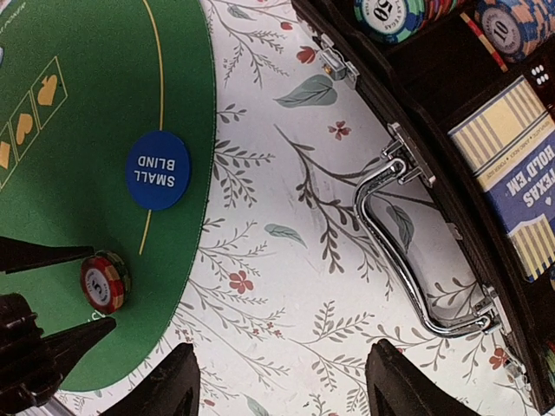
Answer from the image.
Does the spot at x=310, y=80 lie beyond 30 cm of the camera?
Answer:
No.
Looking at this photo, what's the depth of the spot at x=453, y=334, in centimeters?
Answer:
Approximately 13.2 cm.
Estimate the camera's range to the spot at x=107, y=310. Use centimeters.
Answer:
16.6 cm, roughly.
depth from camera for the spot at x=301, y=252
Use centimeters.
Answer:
Roughly 16.0 cm from the viewpoint.
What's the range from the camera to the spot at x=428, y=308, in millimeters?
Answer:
About 142 mm.
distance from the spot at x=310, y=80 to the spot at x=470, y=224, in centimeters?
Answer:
Estimated: 11.3 cm.
